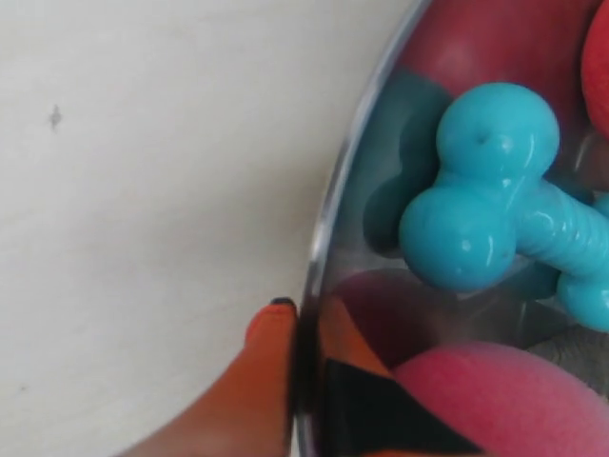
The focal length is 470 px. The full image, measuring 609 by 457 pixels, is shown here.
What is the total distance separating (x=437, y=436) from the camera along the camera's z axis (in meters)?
0.065

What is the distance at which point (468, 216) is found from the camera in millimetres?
123

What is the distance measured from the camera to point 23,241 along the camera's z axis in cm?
15.5

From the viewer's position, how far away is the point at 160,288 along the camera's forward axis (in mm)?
179

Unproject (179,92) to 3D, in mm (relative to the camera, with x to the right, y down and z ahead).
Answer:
(-46, -43, 175)

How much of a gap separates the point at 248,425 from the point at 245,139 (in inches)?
5.44

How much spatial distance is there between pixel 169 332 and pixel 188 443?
0.129 m

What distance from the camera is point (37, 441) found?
16.4 cm

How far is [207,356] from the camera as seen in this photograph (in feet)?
0.631

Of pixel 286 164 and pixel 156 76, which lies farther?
pixel 286 164

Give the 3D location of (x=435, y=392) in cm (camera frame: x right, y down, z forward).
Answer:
(3.0, 4.3, 10.9)

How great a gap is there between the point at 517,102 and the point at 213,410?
10.6 centimetres

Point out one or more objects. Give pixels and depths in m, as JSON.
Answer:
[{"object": "bone", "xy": [485, 190], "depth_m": 0.126}]

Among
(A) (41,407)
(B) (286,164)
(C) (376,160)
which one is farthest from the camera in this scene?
(B) (286,164)

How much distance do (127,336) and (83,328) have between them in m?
0.016

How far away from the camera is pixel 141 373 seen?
179 millimetres

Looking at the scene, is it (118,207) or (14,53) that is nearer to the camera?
(14,53)

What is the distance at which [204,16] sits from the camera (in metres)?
0.177
